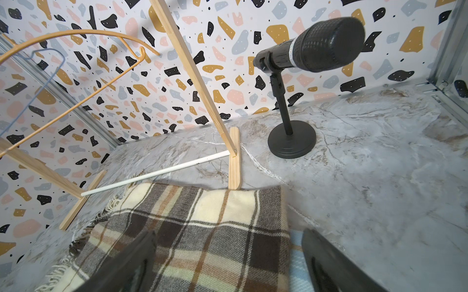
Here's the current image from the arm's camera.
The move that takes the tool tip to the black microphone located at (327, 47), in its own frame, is 3.4 in to the right, 3.8 in up and 4.2 in forward.
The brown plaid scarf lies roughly 8.0 in from the fingertips.
